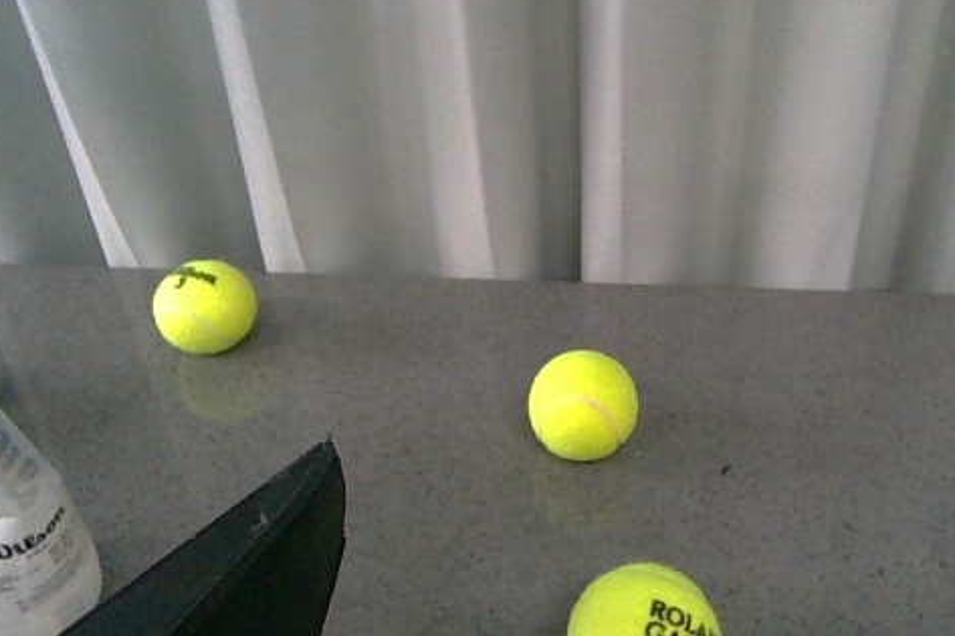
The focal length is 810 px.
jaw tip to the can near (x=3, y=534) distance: 368 millimetres
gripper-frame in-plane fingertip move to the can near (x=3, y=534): left 266 millimetres and down 192 millimetres
